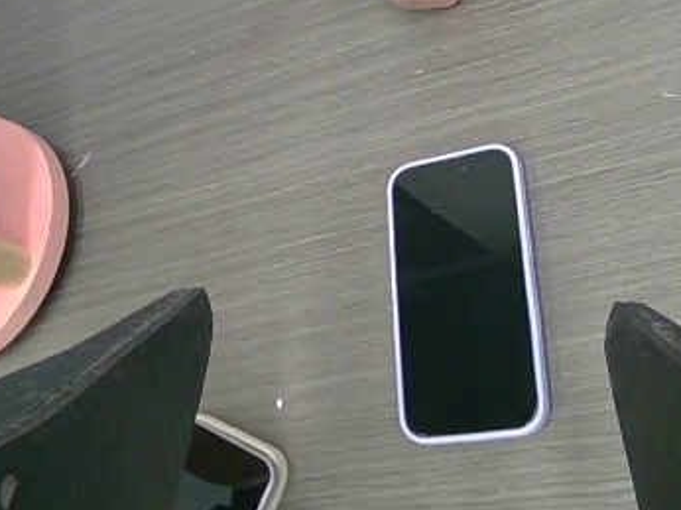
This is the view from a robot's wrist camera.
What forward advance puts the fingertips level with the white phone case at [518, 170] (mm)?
198
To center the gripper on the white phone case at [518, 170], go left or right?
right
